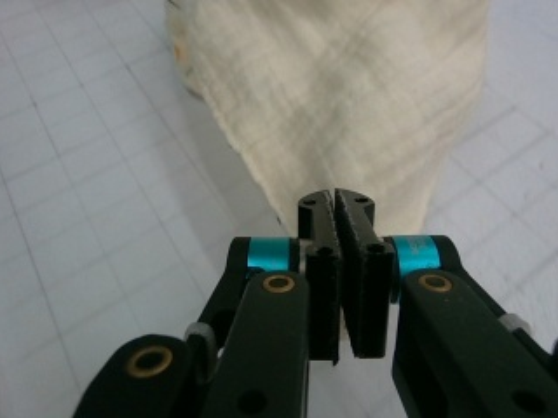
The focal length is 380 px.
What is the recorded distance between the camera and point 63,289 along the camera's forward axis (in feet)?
0.461

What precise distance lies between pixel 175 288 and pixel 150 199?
0.041 m

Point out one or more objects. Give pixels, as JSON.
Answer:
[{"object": "cloth", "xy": [342, 86]}]

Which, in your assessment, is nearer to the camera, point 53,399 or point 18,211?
point 53,399

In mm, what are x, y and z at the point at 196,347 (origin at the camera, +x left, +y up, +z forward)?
(14, -23, 62)

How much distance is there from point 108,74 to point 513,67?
0.687 ft

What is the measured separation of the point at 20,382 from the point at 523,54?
0.264 metres

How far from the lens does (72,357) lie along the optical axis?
128mm

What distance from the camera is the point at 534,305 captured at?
0.424 ft

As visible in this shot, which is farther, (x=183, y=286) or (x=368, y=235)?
(x=183, y=286)

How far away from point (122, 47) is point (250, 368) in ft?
0.682

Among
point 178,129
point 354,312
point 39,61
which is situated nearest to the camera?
point 354,312

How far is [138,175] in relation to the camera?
16.5 cm

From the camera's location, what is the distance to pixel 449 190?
155 mm

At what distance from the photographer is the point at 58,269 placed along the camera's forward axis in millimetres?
145

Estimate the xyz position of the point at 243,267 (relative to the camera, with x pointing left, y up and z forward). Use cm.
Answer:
(0.8, -1.3, 8.2)

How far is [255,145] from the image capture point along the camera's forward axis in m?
0.161

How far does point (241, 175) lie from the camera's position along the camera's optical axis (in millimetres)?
162
